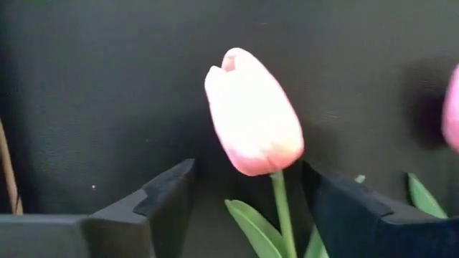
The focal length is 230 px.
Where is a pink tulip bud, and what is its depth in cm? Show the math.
Pixel: (257, 126)
Endpoints: (223, 58), (279, 170)
Apparent span = √((279 - 223)² + (170 - 58)²) = 125 px
Physical span ≈ 4.2 cm
Depth = focal length × physical span / apparent span = 230 × 4.2 / 125 = 7.7 cm
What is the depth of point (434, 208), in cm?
10.5
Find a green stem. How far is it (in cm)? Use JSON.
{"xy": [287, 225], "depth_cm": 10.4}
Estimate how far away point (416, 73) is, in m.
0.10
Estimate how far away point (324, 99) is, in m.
0.10
